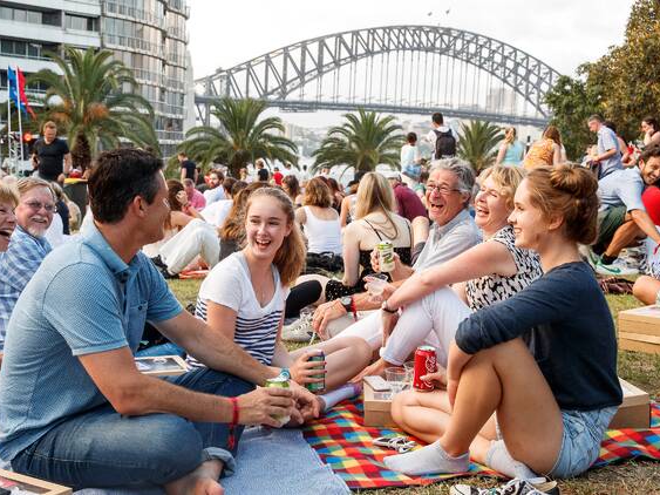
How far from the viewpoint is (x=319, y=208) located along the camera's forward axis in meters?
9.46

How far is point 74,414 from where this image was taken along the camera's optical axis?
2974 millimetres

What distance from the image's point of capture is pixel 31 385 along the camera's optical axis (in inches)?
115

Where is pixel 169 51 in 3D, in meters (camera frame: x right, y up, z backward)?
(-13.24, 16.18, -65.16)

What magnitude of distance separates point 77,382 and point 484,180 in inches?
104

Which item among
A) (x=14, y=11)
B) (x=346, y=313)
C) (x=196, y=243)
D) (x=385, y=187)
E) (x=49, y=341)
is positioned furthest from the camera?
(x=14, y=11)

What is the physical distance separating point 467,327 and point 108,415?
1381 mm

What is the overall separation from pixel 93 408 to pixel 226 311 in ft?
3.58

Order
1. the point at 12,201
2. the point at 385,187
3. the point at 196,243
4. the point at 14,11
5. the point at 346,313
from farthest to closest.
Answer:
1. the point at 14,11
2. the point at 196,243
3. the point at 385,187
4. the point at 346,313
5. the point at 12,201

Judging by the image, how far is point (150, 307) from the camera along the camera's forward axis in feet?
11.1

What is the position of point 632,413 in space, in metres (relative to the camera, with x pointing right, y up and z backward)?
(1.53, -0.84, -4.05)

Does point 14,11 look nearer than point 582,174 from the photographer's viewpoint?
No

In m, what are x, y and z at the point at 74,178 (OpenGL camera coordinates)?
(-4.84, 1.30, -14.94)

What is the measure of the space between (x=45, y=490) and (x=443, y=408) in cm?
188

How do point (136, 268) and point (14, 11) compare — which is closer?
point (136, 268)

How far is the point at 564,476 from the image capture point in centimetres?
343

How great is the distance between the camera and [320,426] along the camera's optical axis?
14.0 feet

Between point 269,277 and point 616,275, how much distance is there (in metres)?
6.79

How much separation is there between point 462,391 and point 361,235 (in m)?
3.52

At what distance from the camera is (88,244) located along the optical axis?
290cm

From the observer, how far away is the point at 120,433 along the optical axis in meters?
2.88

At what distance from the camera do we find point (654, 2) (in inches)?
1217

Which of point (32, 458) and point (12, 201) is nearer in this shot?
point (32, 458)
